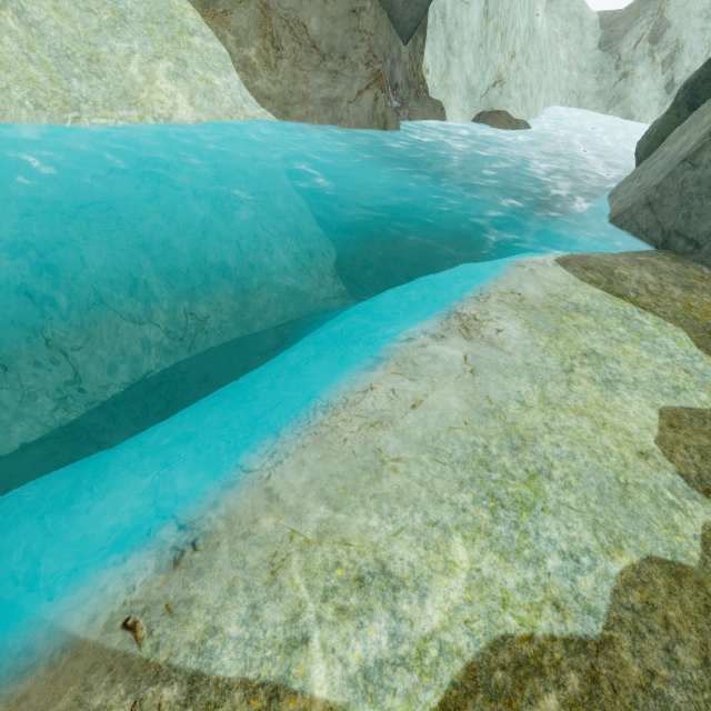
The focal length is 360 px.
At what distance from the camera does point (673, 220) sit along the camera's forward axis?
37.1 ft

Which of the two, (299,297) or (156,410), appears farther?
(299,297)

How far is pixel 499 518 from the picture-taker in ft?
14.2

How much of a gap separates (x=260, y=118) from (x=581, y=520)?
17.8 metres

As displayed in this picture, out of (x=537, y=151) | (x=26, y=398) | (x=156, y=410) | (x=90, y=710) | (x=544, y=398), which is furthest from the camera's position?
(x=537, y=151)

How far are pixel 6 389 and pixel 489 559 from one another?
13.2 meters

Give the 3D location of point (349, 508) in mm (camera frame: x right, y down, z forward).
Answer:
(-71, 1781, 4145)

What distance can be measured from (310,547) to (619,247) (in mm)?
14850

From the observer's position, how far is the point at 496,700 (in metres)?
3.12

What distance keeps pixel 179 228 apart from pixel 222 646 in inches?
503

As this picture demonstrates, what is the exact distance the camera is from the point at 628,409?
602 cm

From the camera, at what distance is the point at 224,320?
13469 millimetres

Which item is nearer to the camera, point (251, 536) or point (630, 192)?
point (251, 536)

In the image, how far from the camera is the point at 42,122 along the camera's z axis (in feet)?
37.2

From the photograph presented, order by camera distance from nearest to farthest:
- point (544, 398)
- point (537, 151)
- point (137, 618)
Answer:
point (137, 618), point (544, 398), point (537, 151)

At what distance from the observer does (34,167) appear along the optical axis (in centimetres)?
1116

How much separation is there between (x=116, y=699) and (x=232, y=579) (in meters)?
1.11

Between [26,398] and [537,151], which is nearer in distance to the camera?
[26,398]

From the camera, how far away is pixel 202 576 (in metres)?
3.57

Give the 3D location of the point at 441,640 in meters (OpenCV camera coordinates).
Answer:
(0.81, 2.68, 3.34)

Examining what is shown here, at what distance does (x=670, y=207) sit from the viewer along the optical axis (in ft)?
37.0

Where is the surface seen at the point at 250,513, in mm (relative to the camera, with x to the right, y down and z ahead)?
(-1212, 1828, 4105)

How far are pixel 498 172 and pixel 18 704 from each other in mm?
25615
